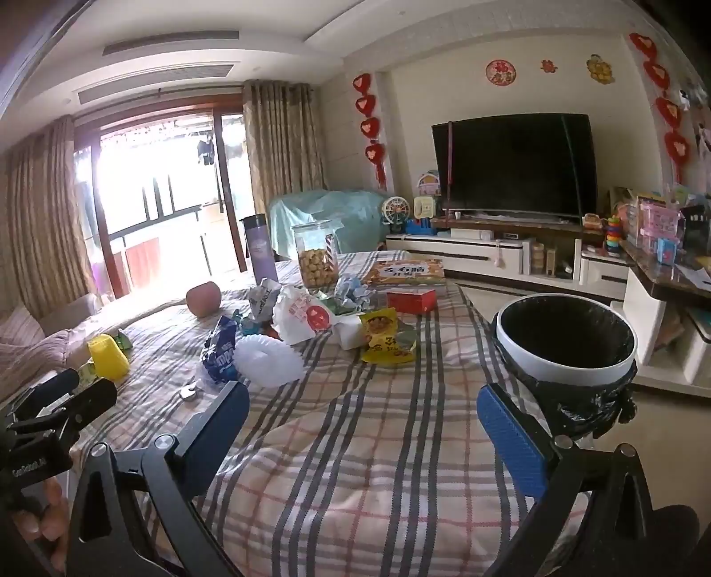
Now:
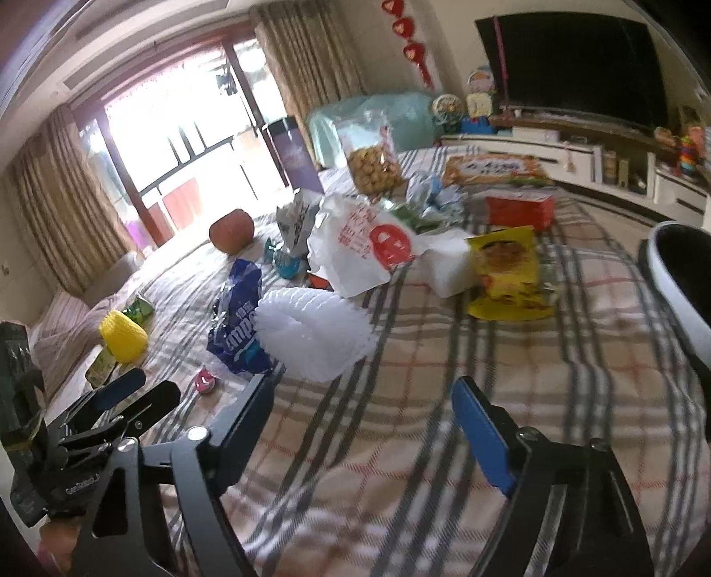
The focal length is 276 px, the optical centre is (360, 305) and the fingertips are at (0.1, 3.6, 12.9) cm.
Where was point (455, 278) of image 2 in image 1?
[352, 338]
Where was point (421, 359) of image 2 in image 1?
[330, 380]
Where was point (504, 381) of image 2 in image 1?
[371, 386]
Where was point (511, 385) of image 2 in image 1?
[376, 388]
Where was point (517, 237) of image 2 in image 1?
[387, 314]
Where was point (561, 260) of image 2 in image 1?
[427, 329]
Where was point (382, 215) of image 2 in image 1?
[315, 300]
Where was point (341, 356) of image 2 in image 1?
[285, 374]
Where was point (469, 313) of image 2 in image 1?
[361, 359]
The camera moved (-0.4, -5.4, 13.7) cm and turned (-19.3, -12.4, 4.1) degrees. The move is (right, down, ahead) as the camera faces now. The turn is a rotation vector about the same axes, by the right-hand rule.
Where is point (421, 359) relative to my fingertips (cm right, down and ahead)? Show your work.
In image 1: (330, 380)
Lens distortion: small
Without the rotation = (330, 380) rotated by (19.3, 12.4, -4.1) degrees = (392, 285)
Disparity in y = 285 - 359 = -74 px
Pixels from centre = 285 - 305 = -20 px
Depth = (focal length * move down - pixels from centre * move ahead) / disparity = (276 * (-5.4) - (-20) * 13.7) / (-74) = (-1490.4 - (-274)) / (-74) = -1216.4 / (-74) = 16.4 cm
Right of the camera ~ 3.8 cm
Down from the camera ~ 3.3 cm
From the fingertips = (right, down, depth) - fingertips = (3.8, 3.3, 16.4) - (0.1, 3.6, 12.9) = (3.7, -0.3, 3.5) cm
If I closed now, would that point be between the fingertips? no
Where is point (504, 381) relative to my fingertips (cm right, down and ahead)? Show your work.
In image 1: (371, 386)
Lens distortion: large, but it mostly cancels out here
Without the rotation = (371, 386) rotated by (19.3, 12.4, -4.1) degrees = (434, 288)
Disparity in y = 288 - 381 = -93 px
Pixels from centre = 288 - 305 = -17 px
Depth = (focal length * move down - pixels from centre * move ahead) / disparity = (276 * (-5.4) - (-17) * 13.7) / (-93) = (-1490.4 - (-232.9)) / (-93) = -1257.5 / (-93) = 13.5 cm
Right of the camera ~ 8.1 cm
Down from the camera ~ 4.3 cm
From the fingertips = (right, down, depth) - fingertips = (8.1, 4.3, 13.5) - (0.1, 3.6, 12.9) = (8.0, 0.7, 0.6) cm
If I closed now, would that point be between the fingertips? no
